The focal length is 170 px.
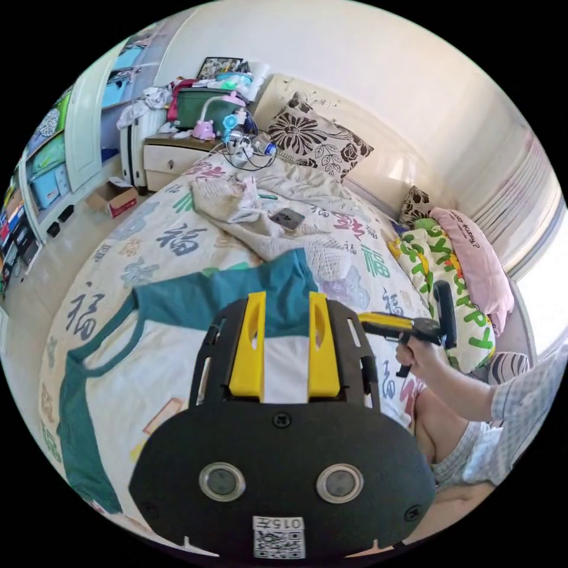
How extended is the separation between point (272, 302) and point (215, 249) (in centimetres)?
19.6

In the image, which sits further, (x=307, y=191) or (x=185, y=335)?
(x=307, y=191)

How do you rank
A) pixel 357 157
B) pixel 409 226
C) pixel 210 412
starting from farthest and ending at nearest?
pixel 409 226 > pixel 357 157 > pixel 210 412

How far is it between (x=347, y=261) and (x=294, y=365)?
1.123ft

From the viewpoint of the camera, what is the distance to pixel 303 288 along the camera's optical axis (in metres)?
0.407

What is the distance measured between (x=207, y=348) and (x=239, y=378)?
0.024 metres

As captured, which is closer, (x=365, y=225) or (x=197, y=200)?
(x=197, y=200)

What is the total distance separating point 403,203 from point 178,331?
1.795m

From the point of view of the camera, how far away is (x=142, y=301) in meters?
0.248

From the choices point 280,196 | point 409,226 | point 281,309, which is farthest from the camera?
point 409,226

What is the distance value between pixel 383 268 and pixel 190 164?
1211mm

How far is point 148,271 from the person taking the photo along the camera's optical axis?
0.292 m

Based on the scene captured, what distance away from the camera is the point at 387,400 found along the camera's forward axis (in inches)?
13.02

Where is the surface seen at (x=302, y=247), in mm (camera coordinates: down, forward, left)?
(-108, 426, -39)

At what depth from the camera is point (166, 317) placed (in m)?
0.261

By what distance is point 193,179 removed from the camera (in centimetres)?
50.2

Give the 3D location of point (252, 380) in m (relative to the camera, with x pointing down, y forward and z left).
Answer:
(0.039, 0.064, 0.015)

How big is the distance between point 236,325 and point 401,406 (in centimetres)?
54.1

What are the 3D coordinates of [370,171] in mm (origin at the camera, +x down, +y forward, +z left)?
(-993, 1094, -710)

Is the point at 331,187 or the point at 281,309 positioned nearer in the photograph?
the point at 281,309

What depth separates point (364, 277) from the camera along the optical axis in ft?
1.848

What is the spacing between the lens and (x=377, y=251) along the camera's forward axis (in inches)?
28.26

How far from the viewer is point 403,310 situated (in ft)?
1.866
